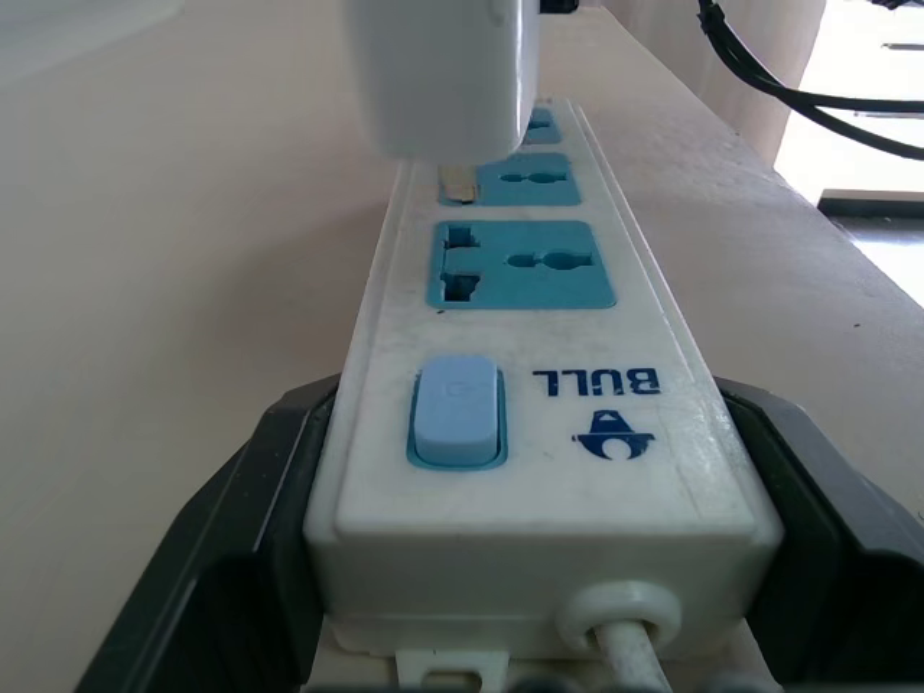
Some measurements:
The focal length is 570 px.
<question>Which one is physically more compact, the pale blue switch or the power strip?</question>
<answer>pale blue switch</answer>
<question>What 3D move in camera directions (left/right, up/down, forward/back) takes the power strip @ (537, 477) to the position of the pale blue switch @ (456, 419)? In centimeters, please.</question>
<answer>left by 1.0 / up by 0.7 / forward by 0.3</answer>
